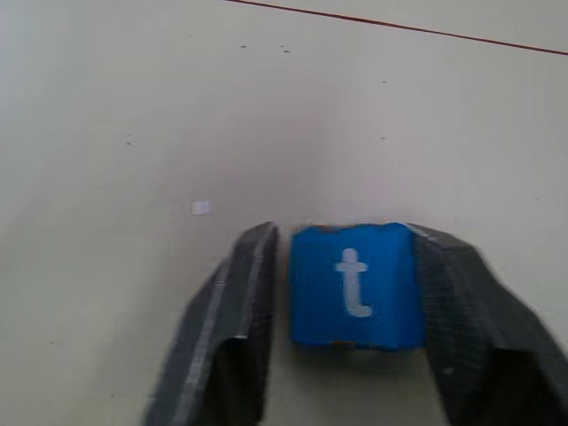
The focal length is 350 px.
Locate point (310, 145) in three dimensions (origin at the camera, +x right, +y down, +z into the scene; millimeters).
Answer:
(10, -23, 117)

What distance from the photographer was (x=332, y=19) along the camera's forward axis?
0.141 meters

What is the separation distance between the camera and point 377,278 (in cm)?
8.8

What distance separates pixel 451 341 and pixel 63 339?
0.304ft

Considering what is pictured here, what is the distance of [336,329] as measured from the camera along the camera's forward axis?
85mm

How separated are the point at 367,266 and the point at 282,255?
0.088 feet

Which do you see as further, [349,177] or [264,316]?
[349,177]

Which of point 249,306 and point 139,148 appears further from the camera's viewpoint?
point 139,148

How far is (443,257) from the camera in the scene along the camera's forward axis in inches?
3.06

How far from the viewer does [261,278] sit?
0.080 metres

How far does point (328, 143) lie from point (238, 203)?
3.6 centimetres

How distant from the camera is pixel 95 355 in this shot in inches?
3.42

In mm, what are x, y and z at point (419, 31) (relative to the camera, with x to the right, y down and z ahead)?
(56, -72, 137)

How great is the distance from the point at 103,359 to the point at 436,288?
8.2 centimetres

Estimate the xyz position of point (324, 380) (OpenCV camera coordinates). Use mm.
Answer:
(12, 43, 88)

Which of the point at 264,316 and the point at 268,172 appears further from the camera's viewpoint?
the point at 268,172

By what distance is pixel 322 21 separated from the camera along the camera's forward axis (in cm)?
14.1

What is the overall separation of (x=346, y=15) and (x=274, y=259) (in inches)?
4.21

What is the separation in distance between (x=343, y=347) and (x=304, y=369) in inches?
0.49

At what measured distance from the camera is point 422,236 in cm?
9.0

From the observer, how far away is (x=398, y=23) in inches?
5.47
